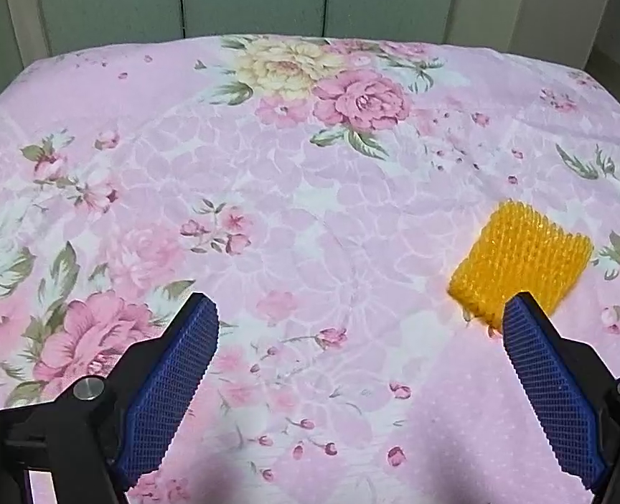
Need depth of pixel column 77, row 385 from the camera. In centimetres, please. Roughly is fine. approx. 8 centimetres
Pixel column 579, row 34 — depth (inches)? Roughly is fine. approx. 36 inches
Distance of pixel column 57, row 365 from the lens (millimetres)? approx. 196 millimetres
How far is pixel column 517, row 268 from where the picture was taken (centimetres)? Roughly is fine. approx. 23 centimetres
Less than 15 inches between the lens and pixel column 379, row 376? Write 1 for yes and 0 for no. 1
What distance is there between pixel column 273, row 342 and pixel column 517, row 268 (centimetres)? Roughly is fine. approx. 14 centimetres
